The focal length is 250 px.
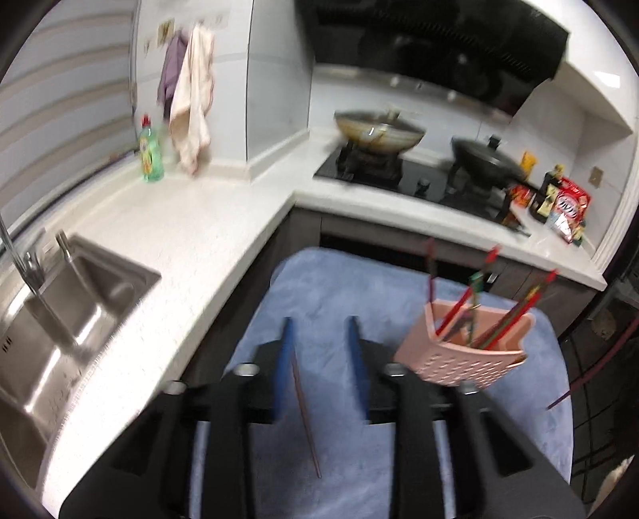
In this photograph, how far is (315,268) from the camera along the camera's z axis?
489mm

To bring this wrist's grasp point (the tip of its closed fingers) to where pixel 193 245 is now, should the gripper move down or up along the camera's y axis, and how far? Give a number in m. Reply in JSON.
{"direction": "up", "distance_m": 0.060}

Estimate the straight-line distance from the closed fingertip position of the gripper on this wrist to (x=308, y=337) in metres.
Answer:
0.256

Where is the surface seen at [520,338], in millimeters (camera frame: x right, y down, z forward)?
(294, 117, 256)

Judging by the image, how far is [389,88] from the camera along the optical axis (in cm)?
84.2

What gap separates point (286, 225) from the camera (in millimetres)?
675

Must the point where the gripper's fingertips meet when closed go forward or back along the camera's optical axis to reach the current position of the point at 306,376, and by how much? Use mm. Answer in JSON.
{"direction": "forward", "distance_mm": 189}

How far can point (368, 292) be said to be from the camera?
45.4cm

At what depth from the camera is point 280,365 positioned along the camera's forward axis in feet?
0.287

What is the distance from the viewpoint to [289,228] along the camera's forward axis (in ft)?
2.345

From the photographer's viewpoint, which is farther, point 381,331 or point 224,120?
point 224,120

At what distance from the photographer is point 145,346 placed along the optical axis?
255 millimetres

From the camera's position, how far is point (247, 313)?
510mm

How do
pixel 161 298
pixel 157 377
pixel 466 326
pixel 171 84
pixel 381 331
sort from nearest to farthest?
pixel 157 377
pixel 466 326
pixel 161 298
pixel 381 331
pixel 171 84

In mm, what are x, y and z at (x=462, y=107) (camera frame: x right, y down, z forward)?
(628, -670, 795)

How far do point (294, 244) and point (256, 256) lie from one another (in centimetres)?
25.4

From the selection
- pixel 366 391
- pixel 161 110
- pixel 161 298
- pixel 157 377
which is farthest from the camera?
pixel 161 110

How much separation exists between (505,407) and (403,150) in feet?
2.463

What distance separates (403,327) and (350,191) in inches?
15.69

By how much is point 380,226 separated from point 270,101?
1.626ft

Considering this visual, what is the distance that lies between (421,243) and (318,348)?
43.7 centimetres

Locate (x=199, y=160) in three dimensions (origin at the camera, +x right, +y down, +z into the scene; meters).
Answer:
(-0.359, -0.295, 0.629)

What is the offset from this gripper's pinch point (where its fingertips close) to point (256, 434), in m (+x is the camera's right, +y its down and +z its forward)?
(-0.081, 0.188, 0.115)

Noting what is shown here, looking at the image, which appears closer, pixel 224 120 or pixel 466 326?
pixel 466 326

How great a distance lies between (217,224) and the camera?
0.481m

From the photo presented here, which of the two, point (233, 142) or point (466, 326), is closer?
point (466, 326)

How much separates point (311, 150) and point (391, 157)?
0.316m
